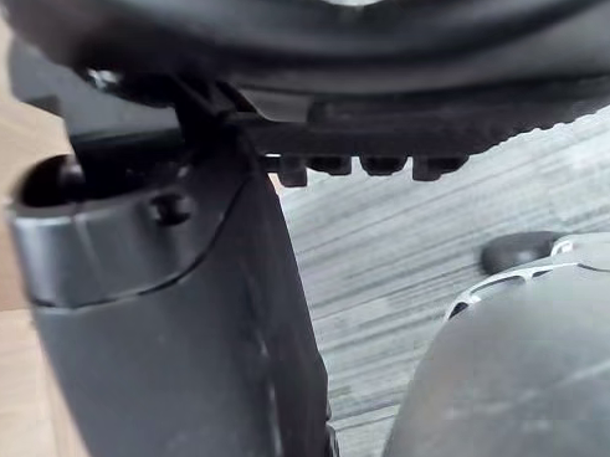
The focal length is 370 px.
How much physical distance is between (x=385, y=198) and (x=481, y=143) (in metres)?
0.58

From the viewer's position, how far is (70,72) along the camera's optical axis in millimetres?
53

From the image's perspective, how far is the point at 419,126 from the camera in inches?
2.62

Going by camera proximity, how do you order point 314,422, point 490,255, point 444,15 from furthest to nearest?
point 490,255, point 314,422, point 444,15

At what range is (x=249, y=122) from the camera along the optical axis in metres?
0.07

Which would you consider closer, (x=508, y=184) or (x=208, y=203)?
(x=208, y=203)

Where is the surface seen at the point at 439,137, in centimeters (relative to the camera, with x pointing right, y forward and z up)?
(2.6, 7.2, 1.7)

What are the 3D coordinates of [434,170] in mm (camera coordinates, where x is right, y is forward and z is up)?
(34, 97, 15)

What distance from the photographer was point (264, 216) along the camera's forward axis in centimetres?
6.8

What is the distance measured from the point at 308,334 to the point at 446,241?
22.10 inches

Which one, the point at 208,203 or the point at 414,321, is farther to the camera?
the point at 414,321

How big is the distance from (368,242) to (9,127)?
1.617 ft

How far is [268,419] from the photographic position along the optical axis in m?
0.06

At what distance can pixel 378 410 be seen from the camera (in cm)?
60.4

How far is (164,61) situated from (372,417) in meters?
0.66

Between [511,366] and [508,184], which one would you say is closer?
[511,366]

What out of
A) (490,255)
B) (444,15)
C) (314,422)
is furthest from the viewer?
(490,255)

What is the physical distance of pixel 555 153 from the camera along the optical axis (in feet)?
1.80

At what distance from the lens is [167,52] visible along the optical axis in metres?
0.05

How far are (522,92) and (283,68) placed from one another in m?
0.04

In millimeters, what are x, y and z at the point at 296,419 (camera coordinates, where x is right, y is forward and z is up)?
(-2, 70, -36)

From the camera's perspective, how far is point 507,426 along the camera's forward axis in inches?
2.51
